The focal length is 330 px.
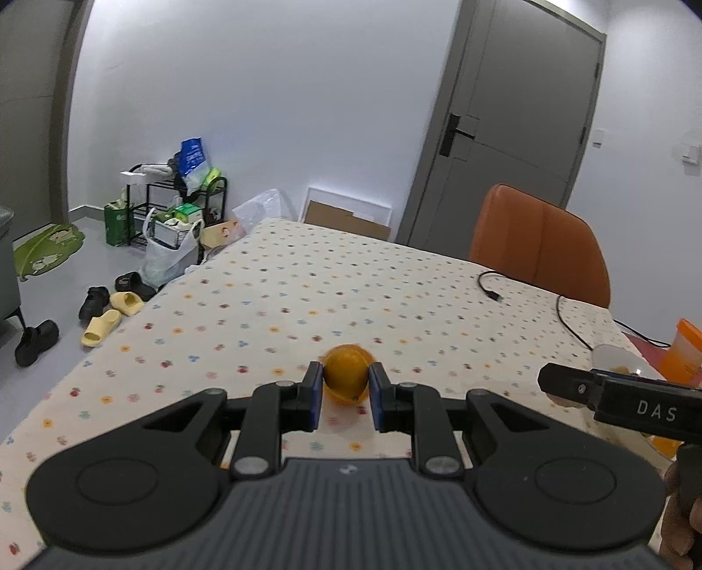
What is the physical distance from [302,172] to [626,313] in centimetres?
167.6

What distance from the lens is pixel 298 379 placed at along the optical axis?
0.751 ft

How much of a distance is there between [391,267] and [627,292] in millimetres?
1161

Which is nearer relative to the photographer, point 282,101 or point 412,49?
point 412,49

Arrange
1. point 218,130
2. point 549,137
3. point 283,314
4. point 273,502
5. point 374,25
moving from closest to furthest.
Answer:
point 273,502 → point 283,314 → point 374,25 → point 549,137 → point 218,130

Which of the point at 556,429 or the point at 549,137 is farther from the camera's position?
the point at 549,137

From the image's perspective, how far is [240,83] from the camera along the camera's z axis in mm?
1443

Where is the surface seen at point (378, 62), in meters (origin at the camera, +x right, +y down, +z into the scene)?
(0.147, -1.153, 1.343)

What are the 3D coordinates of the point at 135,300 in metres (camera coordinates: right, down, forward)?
(-0.979, 0.037, 1.272)

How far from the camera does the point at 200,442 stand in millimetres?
67

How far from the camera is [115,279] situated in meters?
1.42

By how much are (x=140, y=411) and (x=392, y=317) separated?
25.0 centimetres

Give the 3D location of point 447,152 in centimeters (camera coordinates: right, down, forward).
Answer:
(50.1, -71.3, 150.3)

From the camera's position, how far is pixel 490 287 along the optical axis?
18.73 inches

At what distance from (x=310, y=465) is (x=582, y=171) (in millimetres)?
1959

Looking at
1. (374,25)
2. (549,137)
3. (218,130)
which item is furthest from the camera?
(218,130)

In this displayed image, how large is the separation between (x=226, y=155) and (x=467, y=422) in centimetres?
189.2

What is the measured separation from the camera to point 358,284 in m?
0.38

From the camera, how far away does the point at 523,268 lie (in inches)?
25.95

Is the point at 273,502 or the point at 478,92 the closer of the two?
the point at 273,502

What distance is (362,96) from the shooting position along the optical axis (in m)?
1.44

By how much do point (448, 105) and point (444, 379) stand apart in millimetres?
1570

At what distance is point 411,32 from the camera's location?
1239 mm
